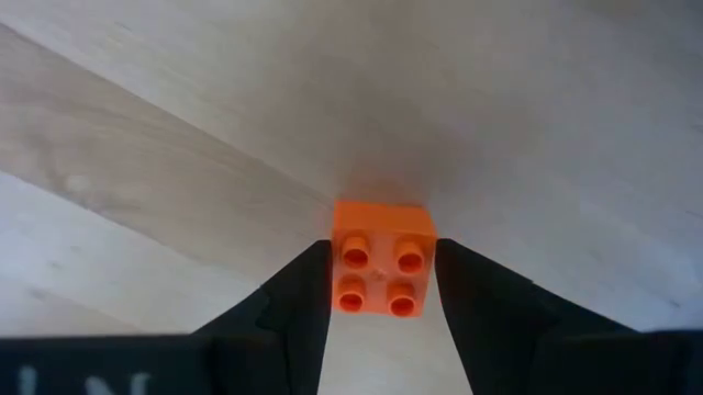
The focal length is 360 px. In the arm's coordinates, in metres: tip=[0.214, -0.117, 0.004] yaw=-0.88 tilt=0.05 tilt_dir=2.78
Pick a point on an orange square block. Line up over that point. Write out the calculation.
Orange square block: at (385, 235)
Going straight down, the gripper lands at: (383, 253)
Error right in the picture ~ 0.000 m
Error up in the picture ~ 0.006 m
Picture right, in the arm's axes = (cos(yaw), sin(yaw)) = (cos(-0.88), sin(-0.88)) = (0.637, -0.771)
Picture up, in the arm's axes = (-sin(yaw), cos(yaw)) = (0.771, 0.637)
Move = error right * picture right + error up * picture up = 0.000 * (0.637, -0.771) + 0.006 * (0.771, 0.637) = (0.005, 0.004) m
Goal = tip + move = (0.214, -0.117) + (0.005, 0.004) = (0.219, -0.113) m
Distance to move = sqrt(0.005**2 + 0.004**2) = 0.006 m
Lined up to begin with (within 0.02 m)? 0.006 < 0.02, so yes
